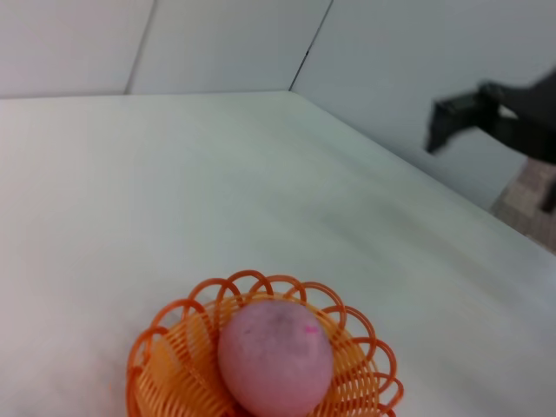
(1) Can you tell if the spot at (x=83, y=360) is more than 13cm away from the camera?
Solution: Yes.
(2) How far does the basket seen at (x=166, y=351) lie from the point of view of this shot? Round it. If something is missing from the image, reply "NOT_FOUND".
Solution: Approximately 26cm.
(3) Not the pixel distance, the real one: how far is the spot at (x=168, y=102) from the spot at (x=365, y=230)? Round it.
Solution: Somewhere around 26cm.
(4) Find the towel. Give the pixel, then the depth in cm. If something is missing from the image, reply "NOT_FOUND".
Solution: NOT_FOUND
